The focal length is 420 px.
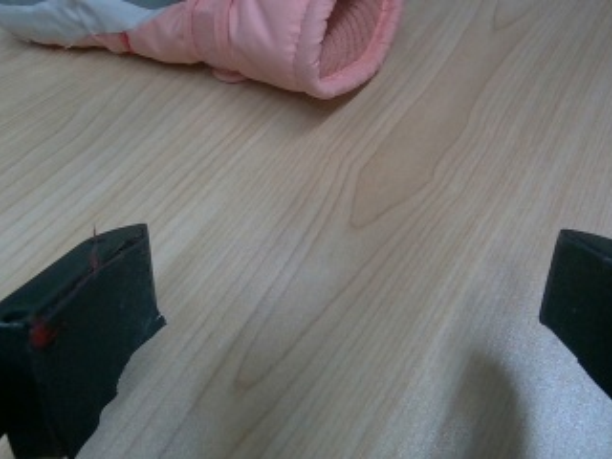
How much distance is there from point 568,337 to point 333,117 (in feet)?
0.367

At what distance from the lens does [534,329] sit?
110 mm

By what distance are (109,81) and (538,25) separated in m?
0.197

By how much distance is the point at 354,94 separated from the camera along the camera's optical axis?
17.0 cm

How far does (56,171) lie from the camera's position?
0.157m

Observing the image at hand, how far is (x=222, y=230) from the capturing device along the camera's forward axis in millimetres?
136

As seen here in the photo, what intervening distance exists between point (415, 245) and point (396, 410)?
4.9cm

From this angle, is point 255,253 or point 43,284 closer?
point 43,284

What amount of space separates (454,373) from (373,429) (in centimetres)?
2.5

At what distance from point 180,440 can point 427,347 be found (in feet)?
0.218

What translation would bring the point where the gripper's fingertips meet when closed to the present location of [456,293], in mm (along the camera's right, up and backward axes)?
(32, -11, -4)

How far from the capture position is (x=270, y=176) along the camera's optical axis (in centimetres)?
14.8

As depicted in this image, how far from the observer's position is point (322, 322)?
116 millimetres

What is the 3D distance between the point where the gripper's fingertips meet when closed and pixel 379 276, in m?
0.016

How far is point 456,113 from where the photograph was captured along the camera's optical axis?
159 mm

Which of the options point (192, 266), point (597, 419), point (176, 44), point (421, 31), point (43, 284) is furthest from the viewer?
point (421, 31)

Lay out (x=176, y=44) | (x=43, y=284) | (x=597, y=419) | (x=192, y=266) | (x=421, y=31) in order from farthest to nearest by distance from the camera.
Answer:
(x=421, y=31) → (x=176, y=44) → (x=192, y=266) → (x=597, y=419) → (x=43, y=284)

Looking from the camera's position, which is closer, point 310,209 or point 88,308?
point 88,308

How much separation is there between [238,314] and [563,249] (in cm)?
8.2

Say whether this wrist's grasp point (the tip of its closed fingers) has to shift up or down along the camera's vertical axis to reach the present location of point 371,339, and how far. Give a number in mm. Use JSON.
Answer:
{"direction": "down", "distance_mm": 22}

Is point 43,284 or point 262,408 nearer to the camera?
point 43,284

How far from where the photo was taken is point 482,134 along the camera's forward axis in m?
0.152

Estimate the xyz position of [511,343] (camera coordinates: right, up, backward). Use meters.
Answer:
(0.054, -0.030, -0.108)

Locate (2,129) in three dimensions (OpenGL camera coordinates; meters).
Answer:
(-0.127, 0.042, -0.174)

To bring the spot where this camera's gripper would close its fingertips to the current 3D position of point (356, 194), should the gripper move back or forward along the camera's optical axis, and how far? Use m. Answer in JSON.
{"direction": "forward", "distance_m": 0.027}

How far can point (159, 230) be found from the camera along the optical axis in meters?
0.138

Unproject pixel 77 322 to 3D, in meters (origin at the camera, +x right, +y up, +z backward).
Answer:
(-0.036, -0.015, -0.065)
